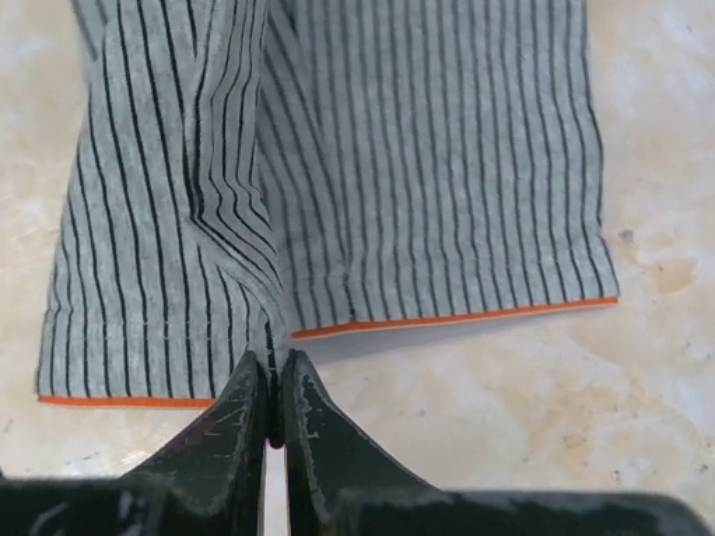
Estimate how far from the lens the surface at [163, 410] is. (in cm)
Approx. 22.7 cm
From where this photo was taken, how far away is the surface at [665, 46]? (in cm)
Approx. 25.5 cm
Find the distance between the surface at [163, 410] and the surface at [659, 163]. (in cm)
Approx. 22.3 cm
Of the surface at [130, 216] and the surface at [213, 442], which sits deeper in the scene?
The surface at [130, 216]
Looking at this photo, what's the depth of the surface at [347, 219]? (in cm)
Approx. 23.4 cm
